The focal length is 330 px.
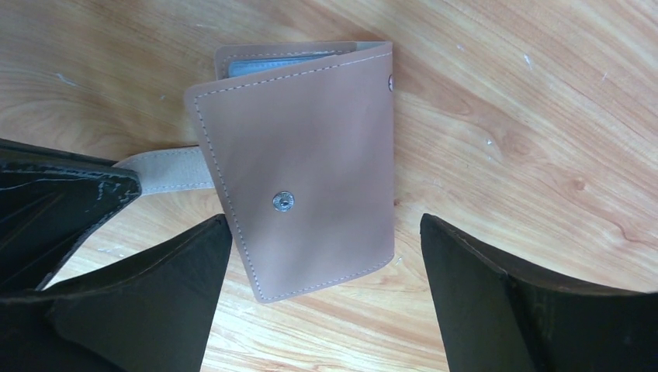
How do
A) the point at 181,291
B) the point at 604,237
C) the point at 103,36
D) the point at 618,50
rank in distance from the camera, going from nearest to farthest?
the point at 181,291 < the point at 103,36 < the point at 618,50 < the point at 604,237

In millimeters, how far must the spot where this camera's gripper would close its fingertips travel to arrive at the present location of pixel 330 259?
23

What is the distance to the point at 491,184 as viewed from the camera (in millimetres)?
177

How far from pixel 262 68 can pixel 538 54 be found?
0.124 metres

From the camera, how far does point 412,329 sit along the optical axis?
0.724 feet

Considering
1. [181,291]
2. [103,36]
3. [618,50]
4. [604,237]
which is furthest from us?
[604,237]

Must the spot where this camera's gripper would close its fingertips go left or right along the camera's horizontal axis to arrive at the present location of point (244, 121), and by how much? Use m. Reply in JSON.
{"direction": "left", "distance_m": 0.024}

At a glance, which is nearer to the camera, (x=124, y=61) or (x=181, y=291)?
(x=181, y=291)

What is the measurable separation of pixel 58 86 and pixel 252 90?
87 mm

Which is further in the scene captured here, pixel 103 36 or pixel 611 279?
pixel 611 279

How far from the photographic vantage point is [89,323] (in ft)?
0.201

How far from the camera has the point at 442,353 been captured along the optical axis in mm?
234

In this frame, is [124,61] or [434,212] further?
[434,212]

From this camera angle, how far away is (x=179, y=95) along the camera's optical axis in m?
0.143

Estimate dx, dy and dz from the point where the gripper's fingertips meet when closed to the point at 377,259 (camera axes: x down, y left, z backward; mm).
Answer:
(20, -32, -19)

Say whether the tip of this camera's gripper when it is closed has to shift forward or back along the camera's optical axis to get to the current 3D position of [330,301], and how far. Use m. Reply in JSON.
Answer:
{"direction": "forward", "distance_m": 0.054}

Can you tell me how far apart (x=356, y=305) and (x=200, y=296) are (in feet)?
0.388

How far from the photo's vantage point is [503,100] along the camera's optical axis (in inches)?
6.19

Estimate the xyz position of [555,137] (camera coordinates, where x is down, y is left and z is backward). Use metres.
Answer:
(-0.024, -0.117, -0.168)

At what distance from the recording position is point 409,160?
6.55 inches

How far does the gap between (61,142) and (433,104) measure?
0.555 ft

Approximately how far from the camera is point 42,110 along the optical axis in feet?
0.461

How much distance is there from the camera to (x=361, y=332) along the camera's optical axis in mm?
217

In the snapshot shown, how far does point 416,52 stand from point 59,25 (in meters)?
0.144

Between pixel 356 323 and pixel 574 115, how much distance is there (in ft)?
0.555

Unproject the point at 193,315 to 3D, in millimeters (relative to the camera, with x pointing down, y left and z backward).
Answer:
(42, 43, -107)

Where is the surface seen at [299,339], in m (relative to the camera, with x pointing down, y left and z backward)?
(0.100, 0.017, -0.215)
